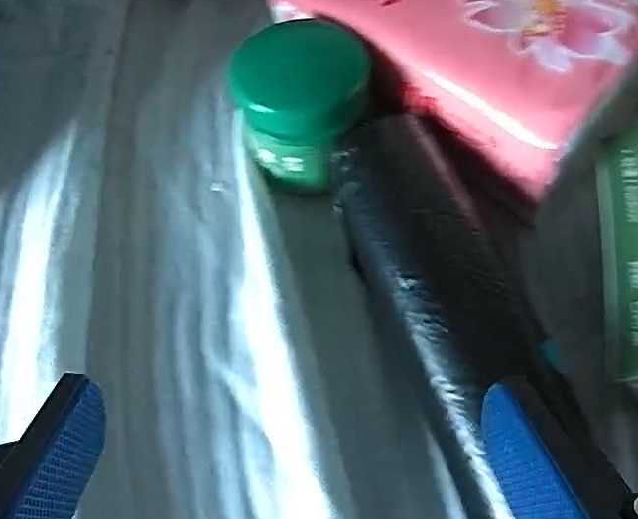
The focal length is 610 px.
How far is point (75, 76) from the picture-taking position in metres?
0.257

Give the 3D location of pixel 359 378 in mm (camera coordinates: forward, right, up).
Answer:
(180, 12, -35)

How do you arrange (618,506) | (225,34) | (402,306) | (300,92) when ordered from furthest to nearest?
(225,34), (300,92), (402,306), (618,506)

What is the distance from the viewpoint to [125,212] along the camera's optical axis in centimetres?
21.8

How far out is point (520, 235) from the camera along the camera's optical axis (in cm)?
20.0

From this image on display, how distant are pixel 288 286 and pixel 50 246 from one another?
9.3 centimetres

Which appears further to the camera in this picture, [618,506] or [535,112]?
[535,112]

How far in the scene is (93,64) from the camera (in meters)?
0.257

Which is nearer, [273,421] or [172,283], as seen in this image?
[273,421]

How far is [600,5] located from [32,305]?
223mm

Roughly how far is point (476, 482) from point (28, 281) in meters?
0.167

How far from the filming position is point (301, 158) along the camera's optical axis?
198mm

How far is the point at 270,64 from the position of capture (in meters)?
0.196

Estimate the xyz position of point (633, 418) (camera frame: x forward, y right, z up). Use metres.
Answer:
(0.168, 0.097, -0.050)

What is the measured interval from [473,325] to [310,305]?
59mm

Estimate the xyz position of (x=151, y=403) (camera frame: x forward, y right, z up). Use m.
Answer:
(0.184, -0.052, -0.046)

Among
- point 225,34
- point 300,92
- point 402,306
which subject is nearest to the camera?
point 402,306

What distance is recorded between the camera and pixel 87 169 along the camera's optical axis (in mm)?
228

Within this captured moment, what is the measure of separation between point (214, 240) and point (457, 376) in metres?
0.100

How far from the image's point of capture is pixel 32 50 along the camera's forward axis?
271 millimetres

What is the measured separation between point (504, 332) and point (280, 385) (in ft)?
0.227

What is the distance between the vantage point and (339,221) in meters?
0.208

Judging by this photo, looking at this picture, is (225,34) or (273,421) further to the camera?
(225,34)
